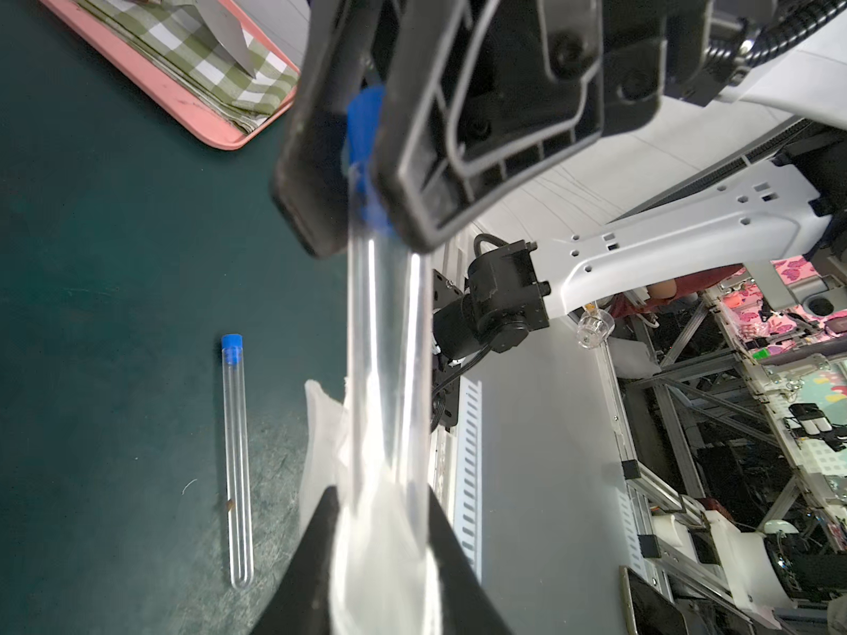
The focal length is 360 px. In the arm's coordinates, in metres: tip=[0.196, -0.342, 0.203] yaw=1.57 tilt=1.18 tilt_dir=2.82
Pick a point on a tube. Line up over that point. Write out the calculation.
Tube: pixel (235, 417)
Going straight down, the gripper lands at: (188, 543)
Error right in the image: about 0.012 m
Error up in the image: about 0.076 m
Image right, in the arm's axes = (cos(yaw), sin(yaw)) = (cos(1.57), sin(1.57)) = (0.001, 1.000)
Image up, in the arm's axes = (-sin(yaw), cos(yaw)) = (-1.000, 0.001)
Move = error right * image right + error up * image up = 0.012 * (0.001, 1.000) + 0.076 * (-1.000, 0.001) = (-0.076, 0.012) m
New position = tip + move = (0.196, -0.342) + (-0.076, 0.012) = (0.120, -0.330) m
Distance to move = sqrt((-0.076)^2 + 0.012^2) = 0.077 m
Lined up to begin with (within 0.02 m)? 0.077 >= 0.02, so no
